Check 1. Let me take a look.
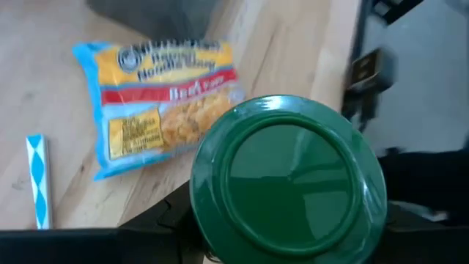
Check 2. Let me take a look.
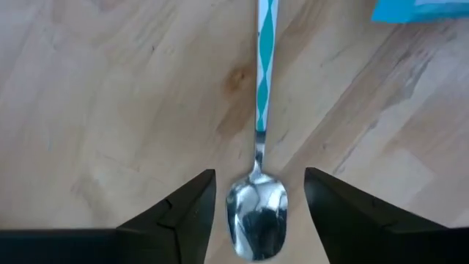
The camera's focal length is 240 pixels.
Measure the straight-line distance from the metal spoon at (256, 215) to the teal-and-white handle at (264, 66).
7.8 centimeters.
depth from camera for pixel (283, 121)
13.1 centimeters.
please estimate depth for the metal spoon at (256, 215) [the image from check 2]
12.8 centimeters.
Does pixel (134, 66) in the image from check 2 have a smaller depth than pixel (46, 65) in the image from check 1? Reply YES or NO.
YES.
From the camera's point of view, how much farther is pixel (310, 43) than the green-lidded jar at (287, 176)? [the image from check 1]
24.4 centimeters.
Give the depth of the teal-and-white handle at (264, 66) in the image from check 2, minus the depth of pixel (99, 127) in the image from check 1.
-6.6 centimeters.
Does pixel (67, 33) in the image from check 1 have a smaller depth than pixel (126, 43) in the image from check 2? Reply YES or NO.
NO.
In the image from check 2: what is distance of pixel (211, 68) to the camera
11.8 centimeters.
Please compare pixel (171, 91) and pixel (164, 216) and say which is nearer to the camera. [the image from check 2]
Pixel (164, 216).
